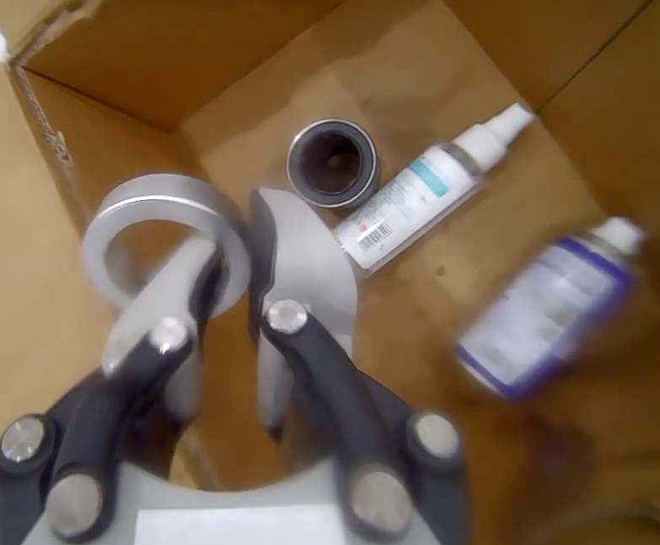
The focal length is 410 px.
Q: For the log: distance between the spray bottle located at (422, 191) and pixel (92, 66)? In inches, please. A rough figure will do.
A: Roughly 8 inches.
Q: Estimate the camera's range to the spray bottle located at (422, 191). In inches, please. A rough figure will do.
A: 10 inches or so.
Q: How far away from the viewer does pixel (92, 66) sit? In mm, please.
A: Close to 200 millimeters.
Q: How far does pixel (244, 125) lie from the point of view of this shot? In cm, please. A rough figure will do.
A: Approximately 31 centimeters.
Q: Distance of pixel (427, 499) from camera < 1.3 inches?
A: no
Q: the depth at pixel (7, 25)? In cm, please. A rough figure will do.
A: 16 centimeters.
